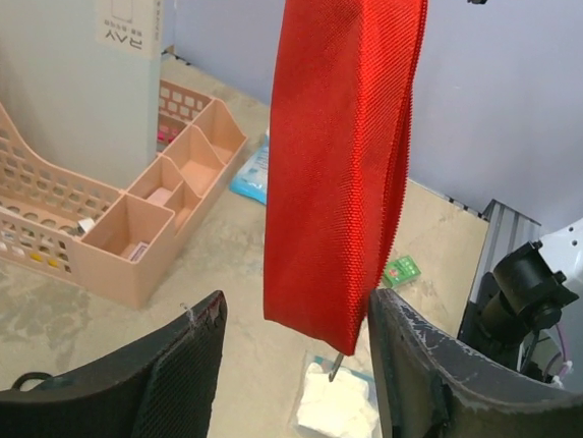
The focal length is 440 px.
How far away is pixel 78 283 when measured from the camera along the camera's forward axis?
0.511m

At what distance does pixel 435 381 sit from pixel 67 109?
0.554m

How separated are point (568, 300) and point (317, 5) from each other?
46.5 cm

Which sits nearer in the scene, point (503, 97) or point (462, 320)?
point (462, 320)

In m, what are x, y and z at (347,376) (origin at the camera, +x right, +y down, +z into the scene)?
(0.065, 0.181, 0.497)

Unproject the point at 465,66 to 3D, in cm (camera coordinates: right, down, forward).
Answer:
(28.4, -24.8, 69.2)

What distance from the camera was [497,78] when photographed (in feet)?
2.223

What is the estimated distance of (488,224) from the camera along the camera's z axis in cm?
75.6

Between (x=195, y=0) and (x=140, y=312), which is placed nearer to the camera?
(x=140, y=312)

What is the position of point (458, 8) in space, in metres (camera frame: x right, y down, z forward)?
(0.256, -0.321, 0.650)

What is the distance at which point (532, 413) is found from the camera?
0.042m

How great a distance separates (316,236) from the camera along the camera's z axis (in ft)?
0.520

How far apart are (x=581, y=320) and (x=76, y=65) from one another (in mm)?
762

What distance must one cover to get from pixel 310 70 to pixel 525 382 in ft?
0.429

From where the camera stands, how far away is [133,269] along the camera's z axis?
0.455 metres

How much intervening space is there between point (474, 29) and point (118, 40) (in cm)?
51.0

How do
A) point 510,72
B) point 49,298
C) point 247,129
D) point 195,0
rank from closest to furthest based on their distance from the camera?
point 49,298 → point 510,72 → point 247,129 → point 195,0

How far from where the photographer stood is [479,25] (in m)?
0.649

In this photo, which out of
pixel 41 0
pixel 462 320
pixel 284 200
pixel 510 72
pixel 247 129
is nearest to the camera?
pixel 284 200

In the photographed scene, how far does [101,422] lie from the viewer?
0.067 metres

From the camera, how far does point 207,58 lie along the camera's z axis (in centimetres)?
93.6

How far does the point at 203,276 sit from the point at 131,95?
0.745 ft
